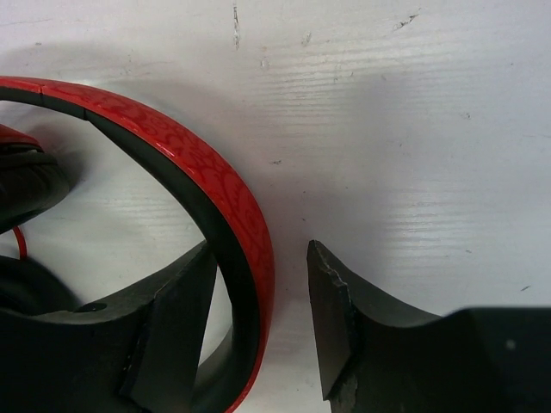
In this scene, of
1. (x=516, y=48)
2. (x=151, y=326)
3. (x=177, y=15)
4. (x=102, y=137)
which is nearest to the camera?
(x=151, y=326)

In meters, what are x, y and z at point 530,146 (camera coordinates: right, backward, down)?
(0.091, -0.119, -0.023)

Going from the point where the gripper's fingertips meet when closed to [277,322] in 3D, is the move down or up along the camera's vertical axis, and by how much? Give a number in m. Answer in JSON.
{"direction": "down", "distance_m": 0.038}

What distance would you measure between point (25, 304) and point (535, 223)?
23.8 centimetres

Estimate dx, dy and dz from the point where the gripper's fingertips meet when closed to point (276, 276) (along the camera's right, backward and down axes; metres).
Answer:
(0.007, -0.009, 0.014)

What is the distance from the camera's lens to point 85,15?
14.4 cm

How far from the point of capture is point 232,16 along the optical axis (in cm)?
13.0

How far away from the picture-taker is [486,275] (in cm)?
13.5

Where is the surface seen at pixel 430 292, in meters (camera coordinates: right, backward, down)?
(0.066, -0.143, 0.035)

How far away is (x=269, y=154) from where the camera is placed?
142 millimetres

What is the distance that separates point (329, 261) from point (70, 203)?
0.14 metres

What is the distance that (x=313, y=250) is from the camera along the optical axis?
13.9 centimetres

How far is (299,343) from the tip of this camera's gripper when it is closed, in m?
0.06

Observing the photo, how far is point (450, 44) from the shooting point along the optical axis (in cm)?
11.6

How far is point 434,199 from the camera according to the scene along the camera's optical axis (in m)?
0.13

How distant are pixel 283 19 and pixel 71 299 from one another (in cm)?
18.7

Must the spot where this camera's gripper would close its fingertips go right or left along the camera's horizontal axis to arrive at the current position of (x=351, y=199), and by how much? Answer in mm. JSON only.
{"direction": "right", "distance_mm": 38}

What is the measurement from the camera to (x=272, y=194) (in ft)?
0.48

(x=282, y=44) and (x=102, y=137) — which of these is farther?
(x=102, y=137)

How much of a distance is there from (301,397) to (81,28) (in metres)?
0.20

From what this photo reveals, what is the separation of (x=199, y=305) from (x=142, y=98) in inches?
3.68

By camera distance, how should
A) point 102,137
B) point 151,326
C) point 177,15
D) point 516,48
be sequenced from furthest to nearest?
point 102,137 → point 177,15 → point 516,48 → point 151,326

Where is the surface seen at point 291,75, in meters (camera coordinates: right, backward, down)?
(0.006, -0.131, -0.053)

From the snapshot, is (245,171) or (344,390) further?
(245,171)

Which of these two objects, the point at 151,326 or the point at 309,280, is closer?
the point at 151,326

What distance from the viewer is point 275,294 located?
0.16 meters

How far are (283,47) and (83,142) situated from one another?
0.11 meters
